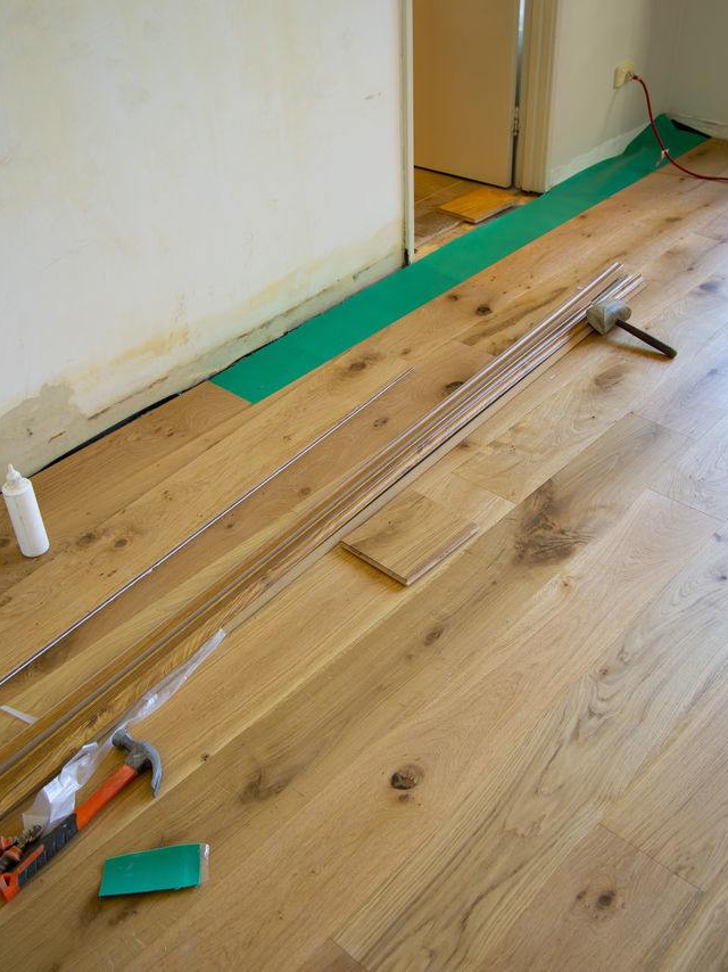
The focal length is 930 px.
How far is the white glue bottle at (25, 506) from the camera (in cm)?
231.2
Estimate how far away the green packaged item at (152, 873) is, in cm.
167.5
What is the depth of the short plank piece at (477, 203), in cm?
400.4
